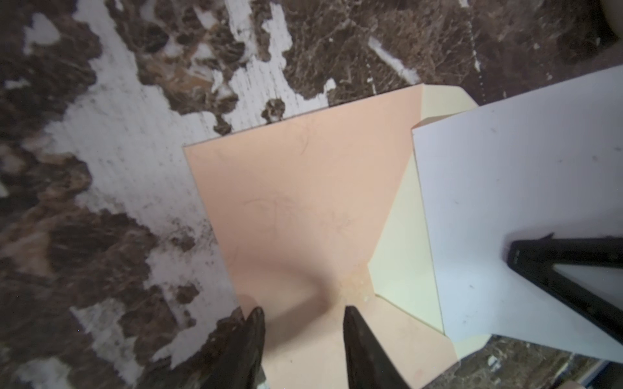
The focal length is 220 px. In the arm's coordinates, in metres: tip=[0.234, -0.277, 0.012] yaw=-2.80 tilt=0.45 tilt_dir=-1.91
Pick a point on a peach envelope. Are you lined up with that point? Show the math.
Peach envelope: at (303, 202)
Spot straight below the gripper: (296, 308)
Offset right in the image ≈ 0.003 m
Offset up in the image ≈ 0.047 m
Image right, in the arm's axes = (cos(yaw), sin(yaw)) = (cos(-2.80), sin(-2.80)) = (-0.942, -0.335)
Image up, in the arm's axes = (-sin(yaw), cos(yaw)) = (0.335, -0.942)
Move = offset right × image right + offset up × image up = 0.003 × (-0.942, -0.335) + 0.047 × (0.335, -0.942) = (0.013, -0.045) m
Target = tip + move = (0.234, -0.277) + (0.013, -0.045) = (0.247, -0.322) m
Distance to move = √(0.013² + (-0.045)²) = 0.047 m
Lined up (within 0.02 m)? 0.047 ≥ 0.02, so no
